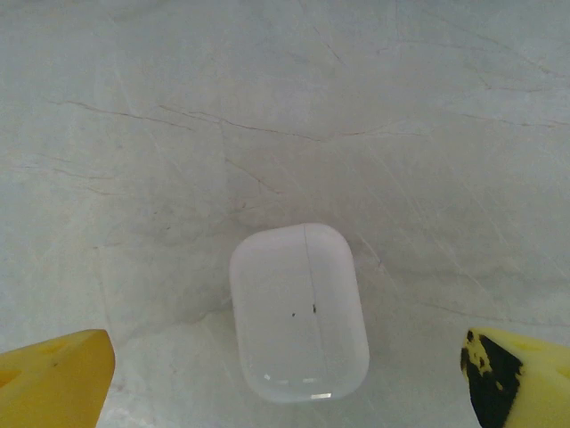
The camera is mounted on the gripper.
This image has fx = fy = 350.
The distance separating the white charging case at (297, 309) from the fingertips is 1 inch.
